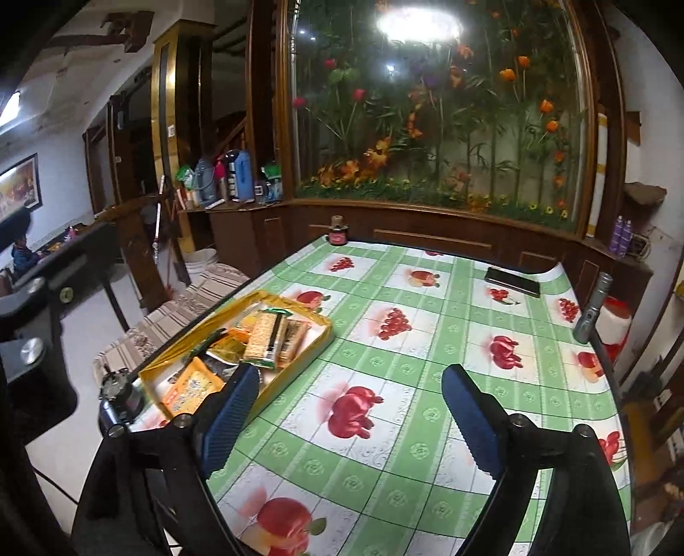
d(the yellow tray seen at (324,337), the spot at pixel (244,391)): 32 centimetres
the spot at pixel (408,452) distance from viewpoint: 27 centimetres
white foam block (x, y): Not in frame
